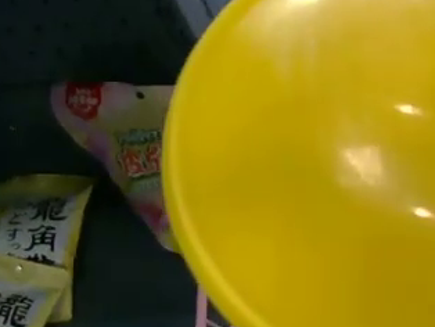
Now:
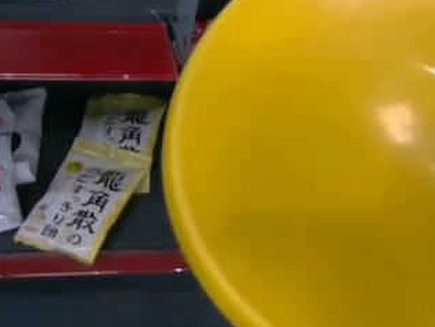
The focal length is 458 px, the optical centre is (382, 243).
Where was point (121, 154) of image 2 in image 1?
[29, 268]
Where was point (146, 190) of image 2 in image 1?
[66, 316]
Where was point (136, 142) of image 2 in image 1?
[49, 248]
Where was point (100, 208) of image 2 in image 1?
out of view
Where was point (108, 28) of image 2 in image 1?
out of view
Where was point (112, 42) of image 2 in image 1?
out of view
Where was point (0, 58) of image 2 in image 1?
out of view
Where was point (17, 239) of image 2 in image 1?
out of view
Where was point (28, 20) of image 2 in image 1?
out of view
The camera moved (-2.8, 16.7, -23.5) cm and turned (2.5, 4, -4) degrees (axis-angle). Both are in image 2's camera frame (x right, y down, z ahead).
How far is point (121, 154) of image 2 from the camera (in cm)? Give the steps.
Same point in image 1: (29, 268)
Lens distortion: small
Without the rotation = (29, 268) rotated by (-2.5, -4, 4) degrees = (-28, 263)
Shift in x = -28 - 121 = -149 px
Pixels from centre = -28 - 382 = -410 px
Depth = (focal length * move right - pixels from centre * move ahead) / shift = (458 * (-2.8) - (-410) * (-23.5)) / (-149) = (-1282.4 - 9635) / (-149) = -10917.4 / (-149) = 73.3 cm
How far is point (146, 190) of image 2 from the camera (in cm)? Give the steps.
Same point in image 1: (66, 316)
Lens distortion: small
Without the rotation = (66, 316) rotated by (-2.5, -4, 4) degrees = (8, 316)
Shift in x = 8 - 146 = -138 px
Pixels from centre = 8 - 382 = -374 px
Depth = (focal length * move right - pixels from centre * move ahead) / shift = (458 * (-2.8) - (-374) * (-23.5)) / (-138) = (-1282.4 - 8789) / (-138) = -10071.4 / (-138) = 73.0 cm
